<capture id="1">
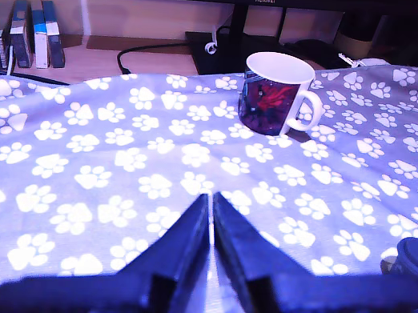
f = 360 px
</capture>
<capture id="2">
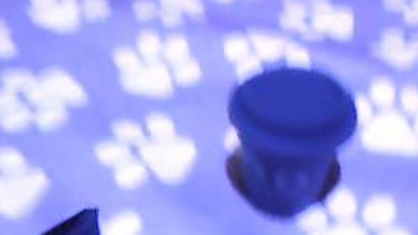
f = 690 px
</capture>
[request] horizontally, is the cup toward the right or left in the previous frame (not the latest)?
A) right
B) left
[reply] A
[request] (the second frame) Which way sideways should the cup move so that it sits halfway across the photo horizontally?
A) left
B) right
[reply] A
